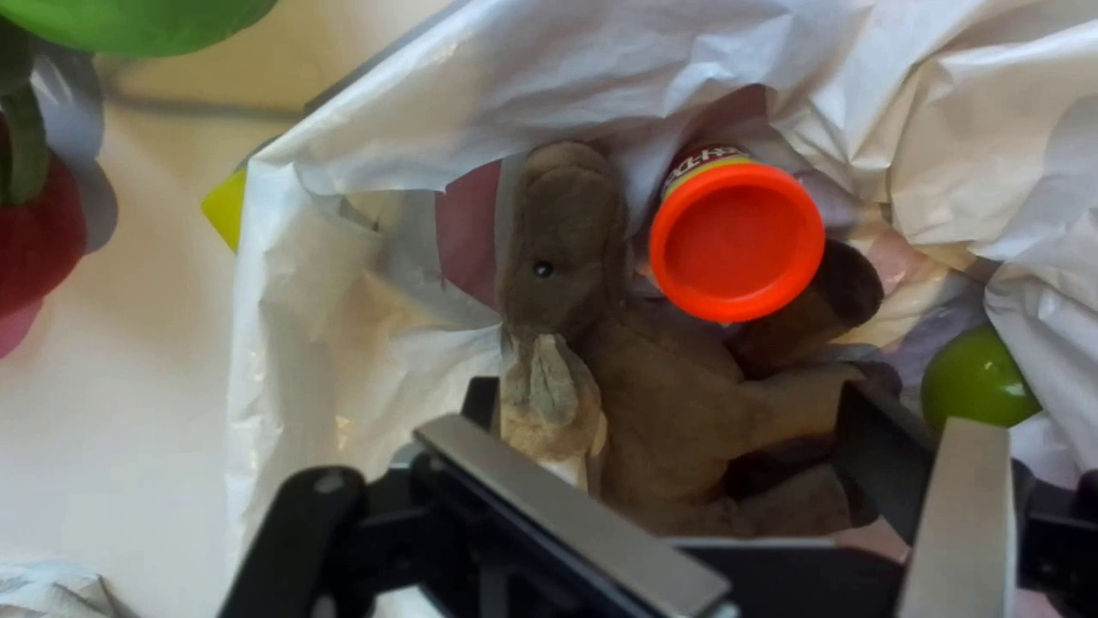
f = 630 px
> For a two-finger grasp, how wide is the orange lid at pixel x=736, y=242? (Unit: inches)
2
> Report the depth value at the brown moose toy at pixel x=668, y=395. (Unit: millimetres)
225
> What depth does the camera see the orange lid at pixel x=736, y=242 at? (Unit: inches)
7
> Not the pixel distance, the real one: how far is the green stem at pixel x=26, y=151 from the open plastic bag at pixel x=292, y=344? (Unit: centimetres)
11
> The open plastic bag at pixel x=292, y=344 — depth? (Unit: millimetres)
188
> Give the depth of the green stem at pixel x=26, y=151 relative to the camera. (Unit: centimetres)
20
